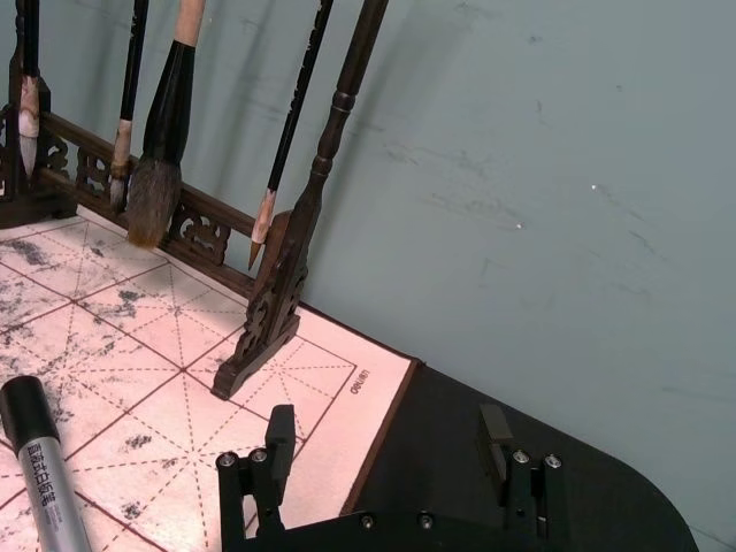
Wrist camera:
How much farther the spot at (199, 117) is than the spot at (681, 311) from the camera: 71 millimetres.
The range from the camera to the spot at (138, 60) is 296 millimetres.
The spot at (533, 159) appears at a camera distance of 354 millimetres.
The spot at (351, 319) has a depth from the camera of 455 millimetres.
